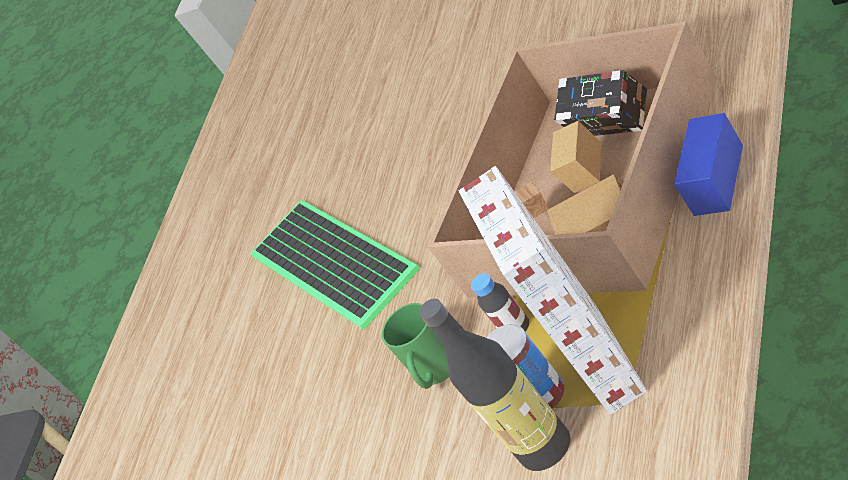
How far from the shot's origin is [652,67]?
7.517 ft

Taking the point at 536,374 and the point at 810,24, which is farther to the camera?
the point at 810,24

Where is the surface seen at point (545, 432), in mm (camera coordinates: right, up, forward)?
(154, -244, 1915)

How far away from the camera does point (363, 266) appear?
7.848 feet

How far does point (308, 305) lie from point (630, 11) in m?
0.716

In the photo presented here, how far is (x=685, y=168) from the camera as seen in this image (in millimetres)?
2073

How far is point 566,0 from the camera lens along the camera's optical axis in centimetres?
261.0

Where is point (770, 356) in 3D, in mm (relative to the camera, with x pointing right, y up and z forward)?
(645, -217, 2815)

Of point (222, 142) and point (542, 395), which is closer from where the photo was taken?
point (542, 395)

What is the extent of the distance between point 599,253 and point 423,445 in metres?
0.361

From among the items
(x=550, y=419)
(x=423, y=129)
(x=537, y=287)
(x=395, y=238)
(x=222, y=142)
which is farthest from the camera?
(x=222, y=142)

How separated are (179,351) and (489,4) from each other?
0.831 metres

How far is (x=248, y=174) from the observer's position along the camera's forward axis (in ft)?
9.106

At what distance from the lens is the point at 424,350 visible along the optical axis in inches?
83.16

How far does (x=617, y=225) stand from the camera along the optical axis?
79.05 inches

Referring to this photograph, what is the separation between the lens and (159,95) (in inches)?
185.99

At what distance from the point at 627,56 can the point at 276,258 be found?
2.224 feet
